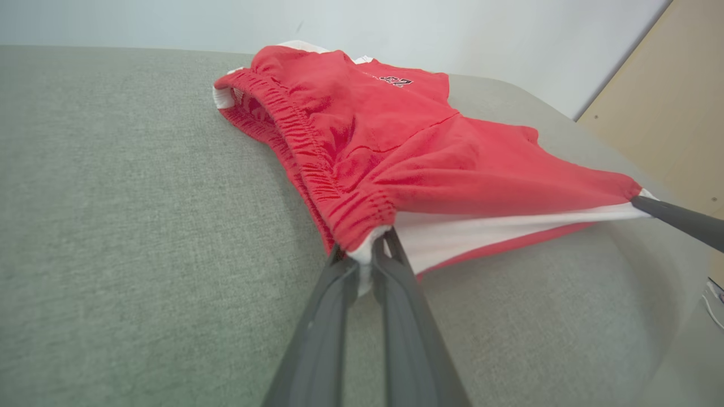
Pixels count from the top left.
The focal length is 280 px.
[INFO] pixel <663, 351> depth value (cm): 19.5
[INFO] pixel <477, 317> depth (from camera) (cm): 16.3
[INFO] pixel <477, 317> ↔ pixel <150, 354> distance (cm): 16.5
